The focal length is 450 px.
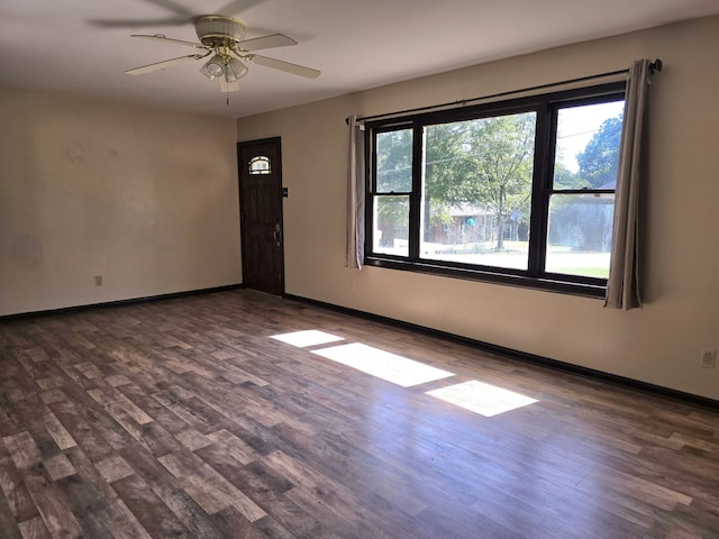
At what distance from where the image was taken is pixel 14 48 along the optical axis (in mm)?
3475

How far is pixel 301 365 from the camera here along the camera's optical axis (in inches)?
147

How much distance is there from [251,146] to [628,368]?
5.38m

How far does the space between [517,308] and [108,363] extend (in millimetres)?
3517

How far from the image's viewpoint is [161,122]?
5898mm

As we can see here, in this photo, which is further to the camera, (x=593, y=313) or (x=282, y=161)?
(x=282, y=161)

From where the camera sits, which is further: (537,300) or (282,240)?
(282,240)

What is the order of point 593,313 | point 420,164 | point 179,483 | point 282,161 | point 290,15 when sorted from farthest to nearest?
point 282,161 → point 420,164 → point 593,313 → point 290,15 → point 179,483

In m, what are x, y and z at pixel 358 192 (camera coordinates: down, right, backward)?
(-0.85, -0.01, -4.96)

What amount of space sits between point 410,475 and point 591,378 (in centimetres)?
197

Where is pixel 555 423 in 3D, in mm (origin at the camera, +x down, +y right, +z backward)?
(961, 1219, -2777)

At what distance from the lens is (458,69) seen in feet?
13.2

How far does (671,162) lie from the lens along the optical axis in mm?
3004

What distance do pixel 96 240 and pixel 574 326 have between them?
5407mm

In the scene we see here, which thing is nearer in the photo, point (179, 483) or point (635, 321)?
point (179, 483)

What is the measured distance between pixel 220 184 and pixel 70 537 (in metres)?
5.36

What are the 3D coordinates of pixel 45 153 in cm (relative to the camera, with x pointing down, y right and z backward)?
(-132, -356, -507)

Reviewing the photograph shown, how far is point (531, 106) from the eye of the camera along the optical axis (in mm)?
3641

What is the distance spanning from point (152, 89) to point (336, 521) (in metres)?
4.62

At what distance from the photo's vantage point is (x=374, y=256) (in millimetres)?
5105

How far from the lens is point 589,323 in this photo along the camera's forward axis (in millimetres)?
3455

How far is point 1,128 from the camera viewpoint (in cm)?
478

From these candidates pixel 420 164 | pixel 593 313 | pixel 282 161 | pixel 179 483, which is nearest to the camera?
pixel 179 483
